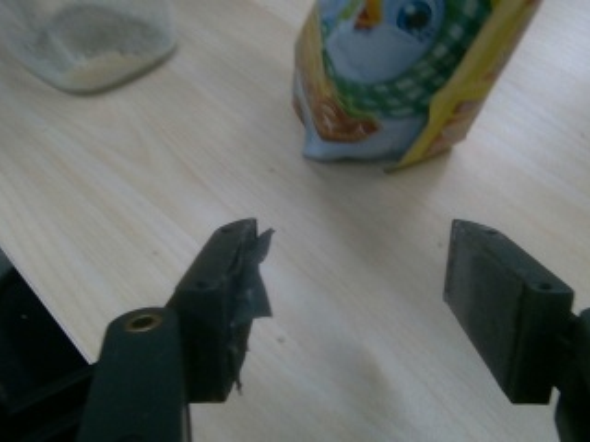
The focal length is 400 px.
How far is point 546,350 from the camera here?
69 millimetres

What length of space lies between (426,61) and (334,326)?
0.09 meters

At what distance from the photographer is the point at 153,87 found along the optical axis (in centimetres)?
20.6

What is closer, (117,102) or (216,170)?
(216,170)

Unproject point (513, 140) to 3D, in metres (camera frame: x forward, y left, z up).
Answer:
(0.193, -0.109, 0.040)

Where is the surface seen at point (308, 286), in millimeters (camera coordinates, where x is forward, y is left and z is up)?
(147, -5, -24)

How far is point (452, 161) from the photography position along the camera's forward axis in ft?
0.60

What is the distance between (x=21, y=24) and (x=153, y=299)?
148 mm

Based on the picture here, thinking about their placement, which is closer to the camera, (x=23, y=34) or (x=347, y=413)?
(x=347, y=413)

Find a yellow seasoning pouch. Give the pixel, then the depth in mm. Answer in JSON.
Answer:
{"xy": [397, 83], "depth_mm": 128}

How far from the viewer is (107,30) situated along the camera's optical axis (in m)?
0.19

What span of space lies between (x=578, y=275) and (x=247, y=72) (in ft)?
0.60

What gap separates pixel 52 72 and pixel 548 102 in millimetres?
255

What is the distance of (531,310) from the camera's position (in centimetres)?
6.8

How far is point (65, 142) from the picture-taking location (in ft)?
0.60

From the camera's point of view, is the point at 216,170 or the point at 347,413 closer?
the point at 347,413

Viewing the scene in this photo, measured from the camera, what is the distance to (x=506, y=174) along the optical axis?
180 mm

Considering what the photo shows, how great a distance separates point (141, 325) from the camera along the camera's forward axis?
2.51 inches
